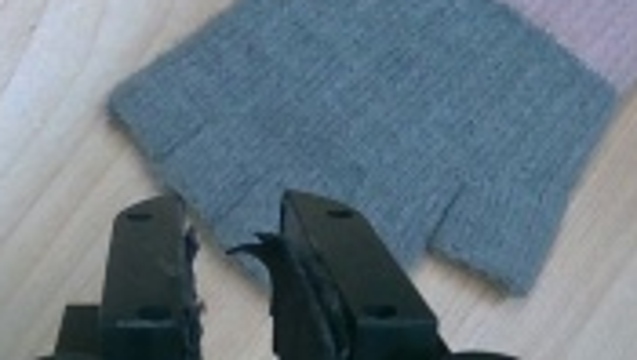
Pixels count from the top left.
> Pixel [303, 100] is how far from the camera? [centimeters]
That's 21.9 cm.
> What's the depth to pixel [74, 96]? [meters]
The depth is 0.210 m.
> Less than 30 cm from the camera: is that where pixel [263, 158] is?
Yes
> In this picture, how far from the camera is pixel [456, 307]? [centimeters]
Close to 21.8 cm.
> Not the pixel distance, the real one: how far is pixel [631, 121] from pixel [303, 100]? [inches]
About 3.9 in apart.
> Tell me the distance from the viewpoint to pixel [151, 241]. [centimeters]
Around 10.0 cm.
